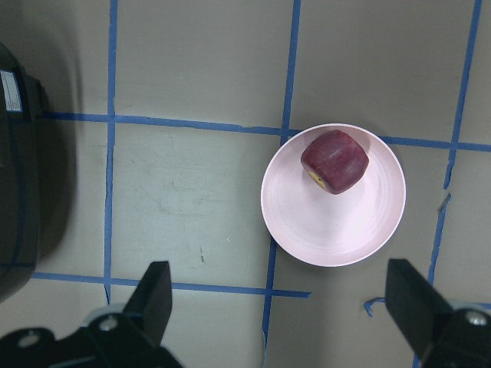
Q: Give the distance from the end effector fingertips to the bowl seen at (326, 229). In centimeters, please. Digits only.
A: 37.1
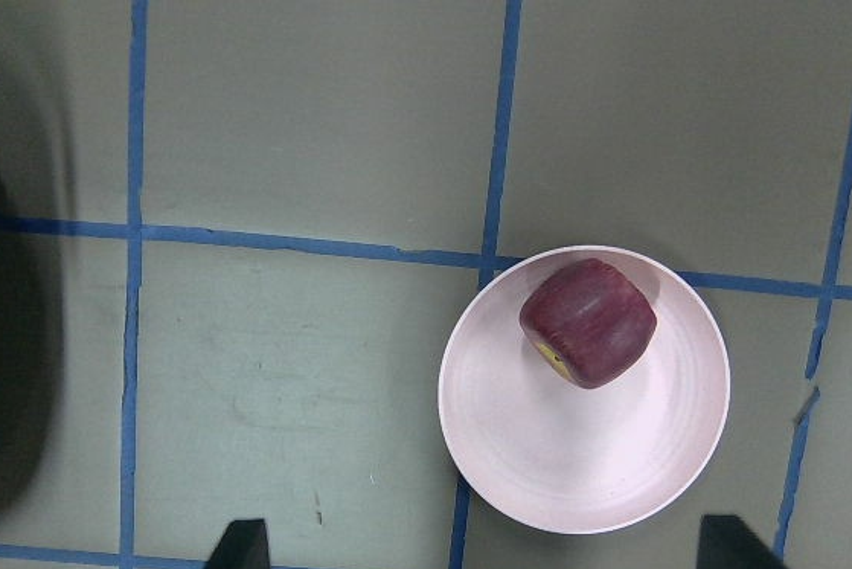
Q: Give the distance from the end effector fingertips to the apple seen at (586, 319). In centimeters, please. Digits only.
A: 28.0
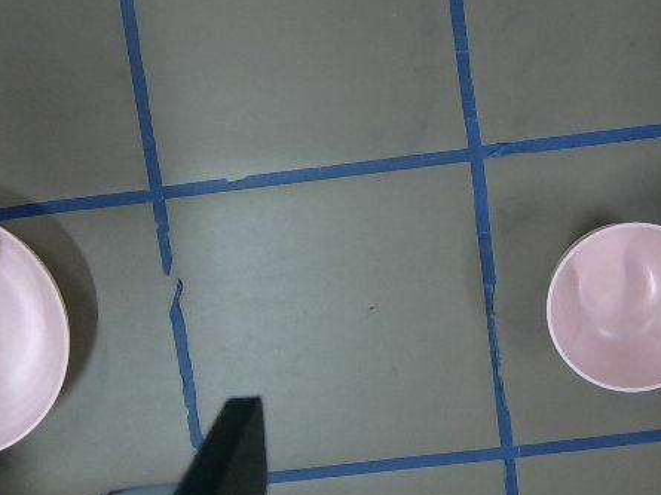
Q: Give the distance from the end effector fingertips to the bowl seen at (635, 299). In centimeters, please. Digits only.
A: 40.0
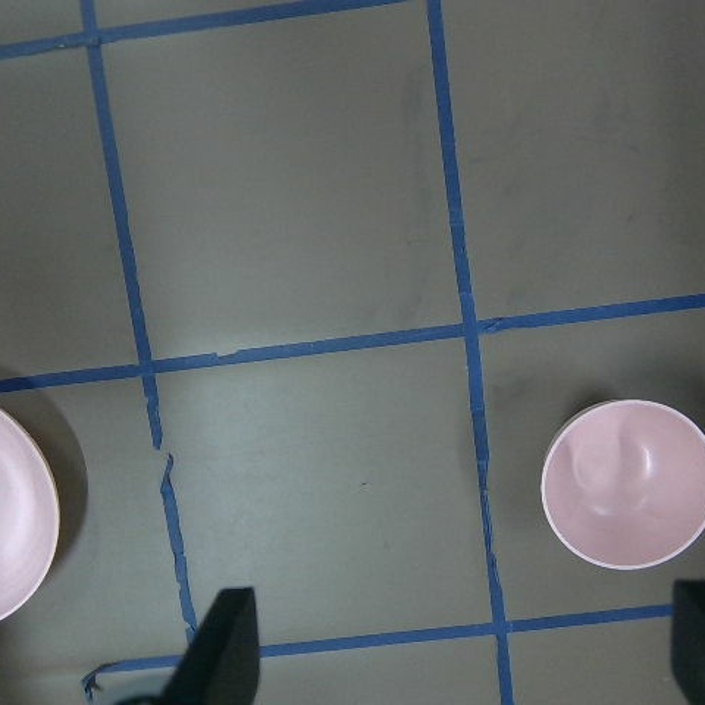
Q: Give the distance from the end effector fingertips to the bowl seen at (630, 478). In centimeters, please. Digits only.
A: 39.1
